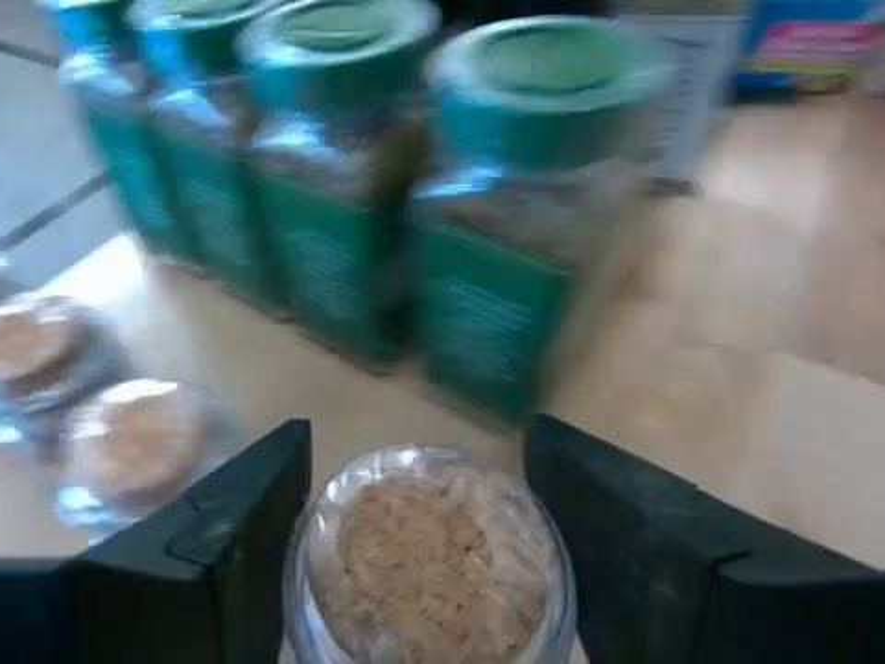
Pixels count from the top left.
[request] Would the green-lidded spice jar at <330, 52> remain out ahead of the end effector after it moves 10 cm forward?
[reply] Nope.
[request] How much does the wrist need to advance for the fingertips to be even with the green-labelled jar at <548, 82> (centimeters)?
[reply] About 3.4 cm along the axis.
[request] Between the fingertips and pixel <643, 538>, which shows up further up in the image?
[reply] In the image, the fingertips appear further up.
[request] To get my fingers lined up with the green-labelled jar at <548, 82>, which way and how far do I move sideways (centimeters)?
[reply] I'd say 2.8 cm right.
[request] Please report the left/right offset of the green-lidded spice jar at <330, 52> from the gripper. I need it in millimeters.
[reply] My estimate is 17 mm left.
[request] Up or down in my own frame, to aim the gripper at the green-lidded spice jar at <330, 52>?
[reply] Shift up.
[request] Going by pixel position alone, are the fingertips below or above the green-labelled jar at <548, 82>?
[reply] The fingertips appear below the green-labelled jar at <548, 82> in the picture.
